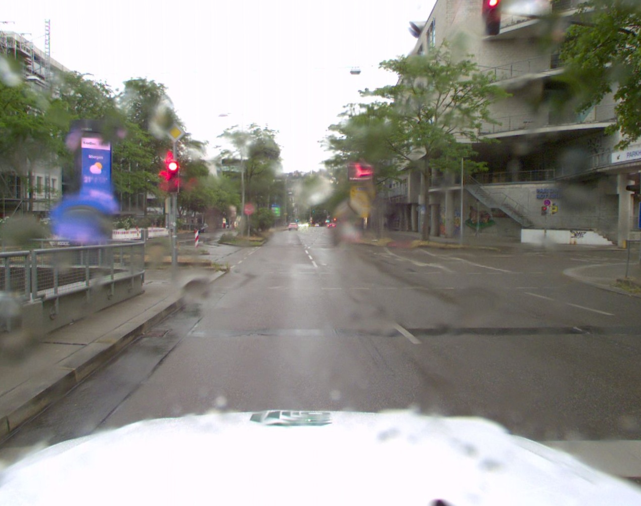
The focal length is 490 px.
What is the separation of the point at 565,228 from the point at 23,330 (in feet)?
125

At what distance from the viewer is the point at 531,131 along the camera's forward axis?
39.1 meters

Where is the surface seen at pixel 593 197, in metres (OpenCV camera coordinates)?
(20.25, -4.20, 38.23)

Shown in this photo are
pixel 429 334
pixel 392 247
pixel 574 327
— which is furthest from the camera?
pixel 392 247

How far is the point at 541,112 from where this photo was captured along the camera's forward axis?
42.1 meters

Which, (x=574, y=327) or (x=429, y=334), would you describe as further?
(x=574, y=327)

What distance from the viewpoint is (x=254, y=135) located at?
46.9m

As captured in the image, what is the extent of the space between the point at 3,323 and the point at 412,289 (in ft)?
29.9

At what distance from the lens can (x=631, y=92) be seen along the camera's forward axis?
13762 mm

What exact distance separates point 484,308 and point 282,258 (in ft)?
48.6

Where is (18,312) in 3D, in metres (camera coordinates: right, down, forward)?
(-3.60, 0.70, 5.61)

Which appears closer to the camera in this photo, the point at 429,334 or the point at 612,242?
the point at 429,334

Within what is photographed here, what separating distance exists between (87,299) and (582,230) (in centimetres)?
3664

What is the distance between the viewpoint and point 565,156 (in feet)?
145

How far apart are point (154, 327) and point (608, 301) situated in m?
8.98

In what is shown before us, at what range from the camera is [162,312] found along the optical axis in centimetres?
826

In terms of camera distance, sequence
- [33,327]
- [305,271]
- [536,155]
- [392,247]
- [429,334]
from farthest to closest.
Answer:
[536,155], [392,247], [305,271], [429,334], [33,327]

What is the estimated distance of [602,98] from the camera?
14668 millimetres

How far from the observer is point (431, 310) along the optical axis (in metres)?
9.30

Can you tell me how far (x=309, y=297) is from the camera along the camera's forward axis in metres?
10.9

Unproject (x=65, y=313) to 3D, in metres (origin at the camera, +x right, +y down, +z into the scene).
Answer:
(-3.67, 0.85, 6.80)

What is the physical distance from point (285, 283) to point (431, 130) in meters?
20.8

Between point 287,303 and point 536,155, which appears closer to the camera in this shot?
point 287,303
